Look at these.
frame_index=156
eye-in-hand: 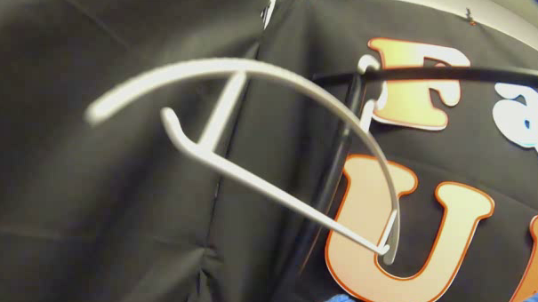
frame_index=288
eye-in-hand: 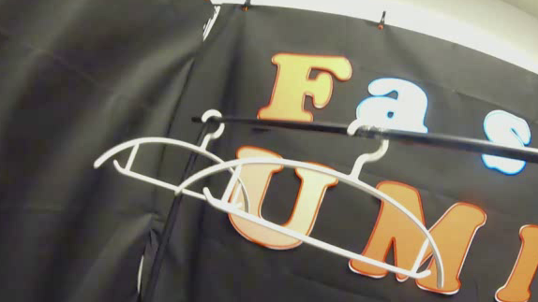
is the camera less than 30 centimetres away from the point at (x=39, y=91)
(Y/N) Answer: N
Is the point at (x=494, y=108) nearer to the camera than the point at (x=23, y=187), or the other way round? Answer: The point at (x=23, y=187) is closer to the camera.
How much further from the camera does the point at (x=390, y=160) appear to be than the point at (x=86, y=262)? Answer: Just about 21.3 centimetres.
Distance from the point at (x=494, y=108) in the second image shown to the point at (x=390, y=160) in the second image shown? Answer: I'd say 45.9 centimetres.
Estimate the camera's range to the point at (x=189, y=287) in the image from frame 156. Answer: Depth: 56.7 centimetres.
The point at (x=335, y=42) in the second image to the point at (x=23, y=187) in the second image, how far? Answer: About 106.9 centimetres apart.
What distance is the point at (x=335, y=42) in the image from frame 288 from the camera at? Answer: I'd estimate 99.5 centimetres.
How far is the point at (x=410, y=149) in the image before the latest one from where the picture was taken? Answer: Maybe 51.7 centimetres.
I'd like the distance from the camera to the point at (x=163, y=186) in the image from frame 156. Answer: Estimated at 49.5 centimetres.
